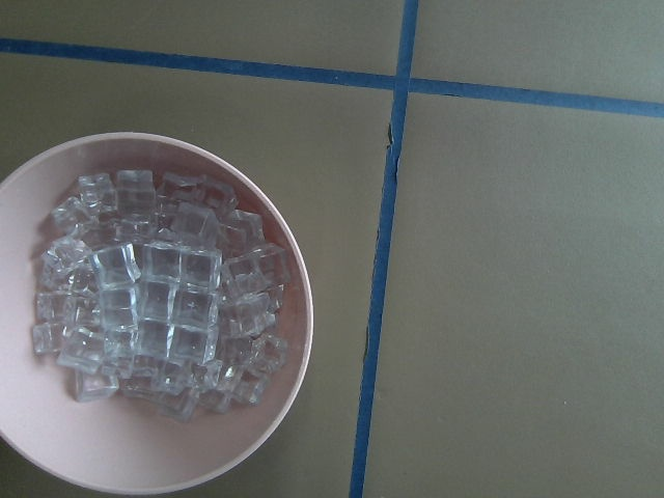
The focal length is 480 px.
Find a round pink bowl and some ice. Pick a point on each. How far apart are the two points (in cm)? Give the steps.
Round pink bowl: at (111, 445), depth ~ 30.5 cm
Ice: at (93, 386), depth ~ 31.7 cm
Gap in the image plane ~ 3.8 cm
Depth gap = 31.7 - 30.5 = 1.2 cm
Total distance = sqrt(gap in the image plane**2 + depth gap**2) = sqrt(3.8**2 + 1.2**2) = 4.0 cm
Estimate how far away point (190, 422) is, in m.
0.32
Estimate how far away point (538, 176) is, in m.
0.35
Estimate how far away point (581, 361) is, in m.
0.36
